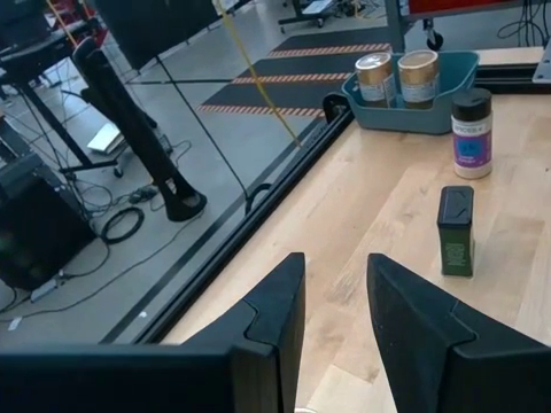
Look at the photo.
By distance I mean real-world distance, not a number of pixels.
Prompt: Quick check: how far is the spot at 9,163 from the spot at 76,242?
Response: ~55 cm

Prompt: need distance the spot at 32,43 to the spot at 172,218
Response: ~149 cm

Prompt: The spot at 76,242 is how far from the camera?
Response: ~227 cm

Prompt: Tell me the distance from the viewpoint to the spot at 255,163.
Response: ~236 cm

